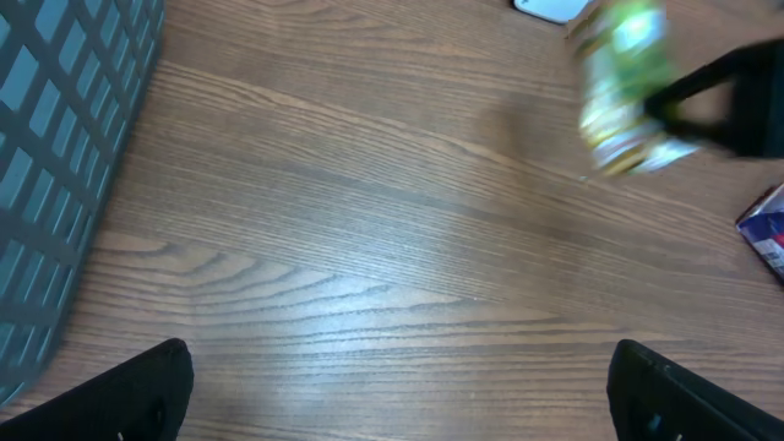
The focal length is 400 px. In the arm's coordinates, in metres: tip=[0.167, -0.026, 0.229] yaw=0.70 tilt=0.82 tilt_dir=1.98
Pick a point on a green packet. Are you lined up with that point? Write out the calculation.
Green packet: pixel (616, 37)
Going straight down, the gripper lands at: (303, 354)
Gap right in the image ≈ 0.212 m
Gap up in the image ≈ 0.239 m
Image right, in the arm's axes = (cos(yaw), sin(yaw)) = (cos(0.70), sin(0.70)) = (0.765, 0.644)
Image up, in the arm's axes = (-sin(yaw), cos(yaw)) = (-0.644, 0.765)
Move = gap right · image right + gap up · image up = 0.212 · (0.765, 0.644) + 0.239 · (-0.644, 0.765) = (0.008, 0.319) m
Target = tip + move = (0.167, -0.026) + (0.008, 0.319) = (0.175, 0.293) m
Distance to move = √(0.008² + 0.319²) = 0.319 m
Lined up (within 0.02 m)? 0.319 ≥ 0.02, so no
